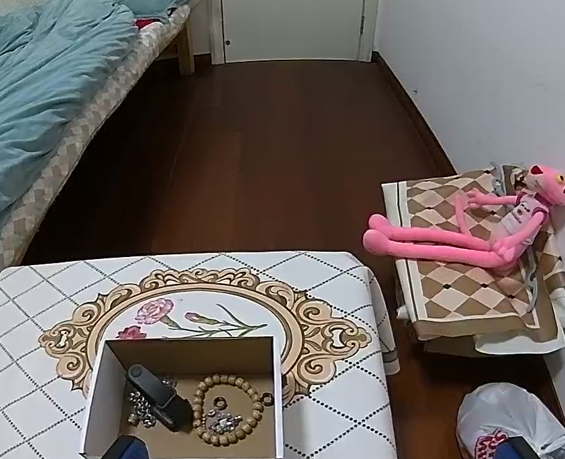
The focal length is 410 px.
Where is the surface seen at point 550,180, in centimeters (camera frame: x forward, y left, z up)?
(70.9, -52.9, 12.7)

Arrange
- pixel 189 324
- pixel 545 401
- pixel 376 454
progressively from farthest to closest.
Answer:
pixel 545 401, pixel 189 324, pixel 376 454

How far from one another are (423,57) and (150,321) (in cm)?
157.9

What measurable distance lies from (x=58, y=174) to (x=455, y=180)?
935 mm

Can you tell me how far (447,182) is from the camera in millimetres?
1007

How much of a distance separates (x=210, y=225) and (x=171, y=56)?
1.48 meters

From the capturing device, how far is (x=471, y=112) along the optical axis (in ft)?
3.93

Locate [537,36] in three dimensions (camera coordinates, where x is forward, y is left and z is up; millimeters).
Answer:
(787, -583, 508)

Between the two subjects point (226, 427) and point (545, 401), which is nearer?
point (226, 427)

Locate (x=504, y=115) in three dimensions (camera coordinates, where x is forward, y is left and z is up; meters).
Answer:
(0.992, -0.585, 0.343)

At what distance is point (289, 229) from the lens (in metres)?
1.26

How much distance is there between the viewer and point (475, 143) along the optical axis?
3.882 feet

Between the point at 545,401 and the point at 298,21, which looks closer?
the point at 545,401

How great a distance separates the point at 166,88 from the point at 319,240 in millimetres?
1440

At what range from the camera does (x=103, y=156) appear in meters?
1.63

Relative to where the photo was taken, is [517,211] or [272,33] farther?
[272,33]

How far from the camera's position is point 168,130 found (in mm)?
1753

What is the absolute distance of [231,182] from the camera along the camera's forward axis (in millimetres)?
1441

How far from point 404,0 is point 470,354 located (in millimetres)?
1682

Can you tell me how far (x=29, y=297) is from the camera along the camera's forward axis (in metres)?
0.51

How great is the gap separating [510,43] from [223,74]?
64.85 inches

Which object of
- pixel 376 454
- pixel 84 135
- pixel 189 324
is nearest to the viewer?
pixel 376 454

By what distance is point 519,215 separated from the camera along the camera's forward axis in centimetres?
77.5
